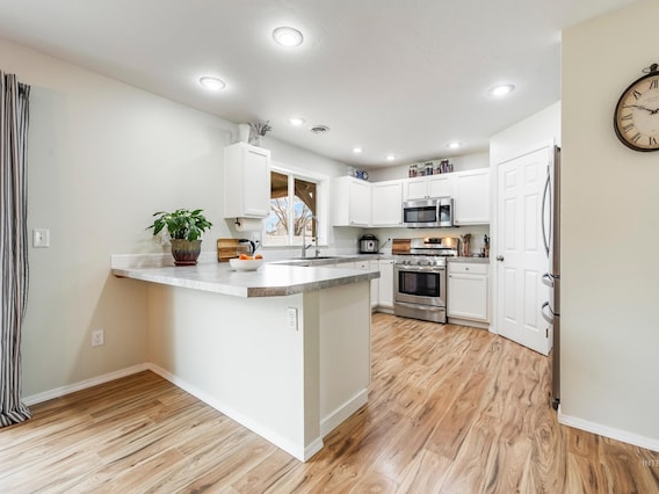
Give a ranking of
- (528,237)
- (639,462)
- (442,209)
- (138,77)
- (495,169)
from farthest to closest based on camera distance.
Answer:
(442,209), (495,169), (528,237), (138,77), (639,462)

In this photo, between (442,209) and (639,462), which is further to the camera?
(442,209)

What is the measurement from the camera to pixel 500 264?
3.56 m

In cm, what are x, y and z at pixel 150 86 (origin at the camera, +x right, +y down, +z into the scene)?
(-152, -137, 265)

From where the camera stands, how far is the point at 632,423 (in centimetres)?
161

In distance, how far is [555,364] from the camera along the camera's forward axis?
1.94m

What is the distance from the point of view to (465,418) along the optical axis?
1897 mm

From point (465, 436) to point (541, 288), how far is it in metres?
1.93

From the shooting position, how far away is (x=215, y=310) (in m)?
2.10

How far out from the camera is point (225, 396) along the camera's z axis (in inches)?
80.1

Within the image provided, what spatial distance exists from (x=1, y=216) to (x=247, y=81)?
6.14ft

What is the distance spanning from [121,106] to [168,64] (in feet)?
2.09

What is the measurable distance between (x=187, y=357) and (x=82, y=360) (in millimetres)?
827

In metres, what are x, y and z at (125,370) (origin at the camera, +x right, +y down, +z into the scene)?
(-1.71, 1.04, 2.64)

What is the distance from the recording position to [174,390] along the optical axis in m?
2.36

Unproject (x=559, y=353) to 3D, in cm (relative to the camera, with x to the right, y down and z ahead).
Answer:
(145, 67, 187)

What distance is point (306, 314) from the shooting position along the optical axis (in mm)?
1561

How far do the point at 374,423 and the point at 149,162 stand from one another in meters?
2.77

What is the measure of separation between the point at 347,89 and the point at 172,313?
237 cm

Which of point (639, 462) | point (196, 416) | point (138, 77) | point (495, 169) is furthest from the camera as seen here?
point (495, 169)

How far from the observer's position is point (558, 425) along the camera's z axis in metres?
1.79

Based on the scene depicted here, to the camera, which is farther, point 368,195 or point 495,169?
point 368,195

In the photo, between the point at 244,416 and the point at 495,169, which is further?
the point at 495,169
